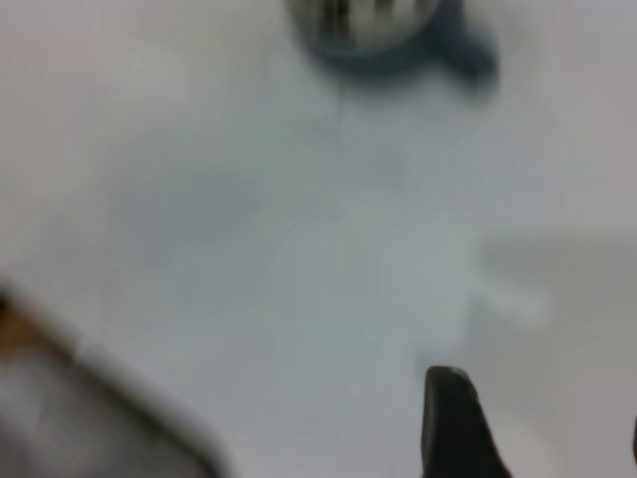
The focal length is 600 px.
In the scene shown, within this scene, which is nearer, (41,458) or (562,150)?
(562,150)

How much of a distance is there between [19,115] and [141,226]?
116mm

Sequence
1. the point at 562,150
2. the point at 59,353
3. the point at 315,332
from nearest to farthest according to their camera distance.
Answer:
the point at 562,150, the point at 315,332, the point at 59,353

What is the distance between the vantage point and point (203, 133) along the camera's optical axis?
379 millimetres

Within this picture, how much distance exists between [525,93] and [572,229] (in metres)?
0.08

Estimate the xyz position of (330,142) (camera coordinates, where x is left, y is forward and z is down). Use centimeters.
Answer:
(-1.1, 36.1, -6.1)

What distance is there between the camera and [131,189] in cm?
39.1

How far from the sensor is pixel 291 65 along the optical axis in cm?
36.6

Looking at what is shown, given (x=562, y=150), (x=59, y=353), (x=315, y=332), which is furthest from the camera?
(x=59, y=353)

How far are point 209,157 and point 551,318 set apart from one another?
0.22 metres

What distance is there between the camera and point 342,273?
362 millimetres

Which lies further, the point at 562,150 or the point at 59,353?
the point at 59,353

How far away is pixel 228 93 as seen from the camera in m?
0.38

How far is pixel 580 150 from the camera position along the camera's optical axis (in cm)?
33.1

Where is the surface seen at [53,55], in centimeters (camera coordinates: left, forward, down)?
(17.1, 40.3, -12.5)

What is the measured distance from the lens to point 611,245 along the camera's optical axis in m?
0.33

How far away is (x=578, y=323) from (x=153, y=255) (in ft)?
0.84

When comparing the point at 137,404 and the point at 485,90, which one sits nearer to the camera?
the point at 485,90

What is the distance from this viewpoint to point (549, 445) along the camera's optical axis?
342mm

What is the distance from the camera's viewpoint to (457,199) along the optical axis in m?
0.35

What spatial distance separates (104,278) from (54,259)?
1.50 inches

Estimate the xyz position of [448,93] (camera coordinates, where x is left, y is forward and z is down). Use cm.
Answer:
(-7.7, 34.6, -8.6)
